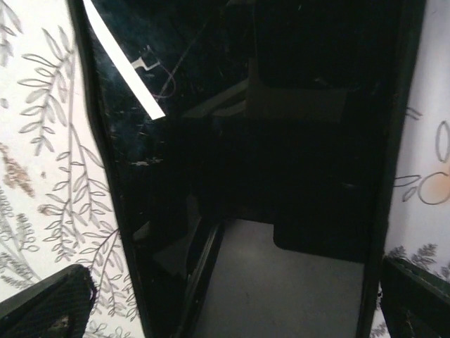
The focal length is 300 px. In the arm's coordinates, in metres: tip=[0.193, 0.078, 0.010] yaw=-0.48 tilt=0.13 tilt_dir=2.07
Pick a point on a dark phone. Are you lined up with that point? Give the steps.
Dark phone: at (249, 141)
Spot straight below the gripper: (240, 262)
Gap right in the image ≈ 0.004 m
Gap up in the image ≈ 0.043 m
Image right, in the arm's axes = (cos(yaw), sin(yaw)) = (cos(-0.48), sin(-0.48)) = (0.887, -0.462)
Image up, in the arm's axes = (-sin(yaw), cos(yaw)) = (0.462, 0.887)
Move = gap right * image right + gap up * image up = 0.004 * (0.887, -0.462) + 0.043 * (0.462, 0.887) = (0.023, 0.036) m
Goal = tip + move = (0.193, 0.078) + (0.023, 0.036) = (0.216, 0.114) m
Distance to move = sqrt(0.023^2 + 0.036^2) = 0.043 m
Lined up (within 0.02 m)? 0.043 >= 0.02, so no
